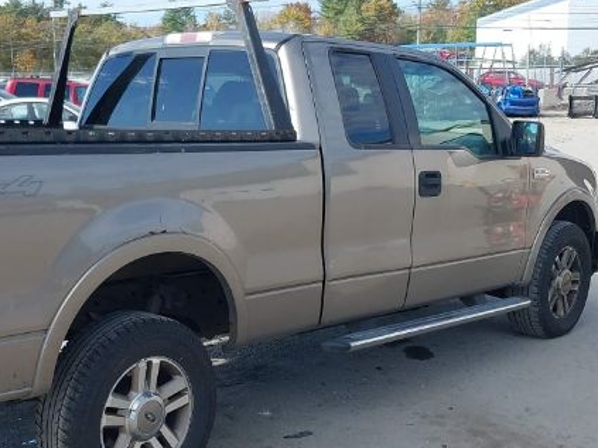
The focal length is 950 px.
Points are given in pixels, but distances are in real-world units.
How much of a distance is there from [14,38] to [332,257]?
17958 millimetres

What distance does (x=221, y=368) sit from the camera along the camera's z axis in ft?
19.3

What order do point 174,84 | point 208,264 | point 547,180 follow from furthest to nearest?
point 547,180 → point 174,84 → point 208,264

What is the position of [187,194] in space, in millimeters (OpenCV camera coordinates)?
(-471, -126, 3977)

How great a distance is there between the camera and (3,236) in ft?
10.8

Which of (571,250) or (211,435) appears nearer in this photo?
(211,435)

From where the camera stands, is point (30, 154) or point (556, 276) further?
point (556, 276)

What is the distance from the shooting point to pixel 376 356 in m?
6.25

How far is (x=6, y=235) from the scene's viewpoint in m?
3.31

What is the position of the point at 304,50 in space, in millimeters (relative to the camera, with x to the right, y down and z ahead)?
(24, -881, 4867)

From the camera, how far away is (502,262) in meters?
6.09

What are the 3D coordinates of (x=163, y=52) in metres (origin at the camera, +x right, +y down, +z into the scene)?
(-0.77, -0.97, 5.33)

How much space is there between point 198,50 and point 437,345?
269cm

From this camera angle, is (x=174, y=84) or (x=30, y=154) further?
(x=174, y=84)

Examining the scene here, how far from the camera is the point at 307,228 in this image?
458 centimetres

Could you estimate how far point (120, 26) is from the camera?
5711mm

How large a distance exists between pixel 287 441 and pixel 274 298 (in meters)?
0.78

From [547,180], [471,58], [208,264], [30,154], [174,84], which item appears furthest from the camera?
[471,58]

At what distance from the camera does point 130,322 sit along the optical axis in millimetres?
3792

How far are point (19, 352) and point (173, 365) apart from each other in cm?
76

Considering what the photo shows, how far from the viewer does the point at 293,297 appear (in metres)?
4.59

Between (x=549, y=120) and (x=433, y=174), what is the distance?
32.3 meters

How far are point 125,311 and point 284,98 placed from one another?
1.43 metres
